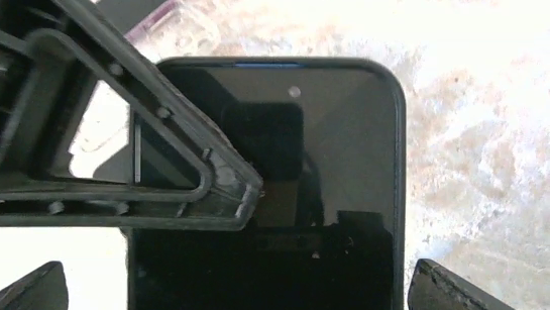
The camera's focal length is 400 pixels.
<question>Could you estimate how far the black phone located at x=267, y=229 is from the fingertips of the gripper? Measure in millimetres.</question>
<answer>22 millimetres</answer>
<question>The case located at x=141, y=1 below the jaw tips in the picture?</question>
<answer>No</answer>
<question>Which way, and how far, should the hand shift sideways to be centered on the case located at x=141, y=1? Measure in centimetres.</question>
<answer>Left: 9.1 centimetres</answer>
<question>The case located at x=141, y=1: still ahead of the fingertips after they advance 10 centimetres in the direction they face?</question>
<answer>Yes</answer>
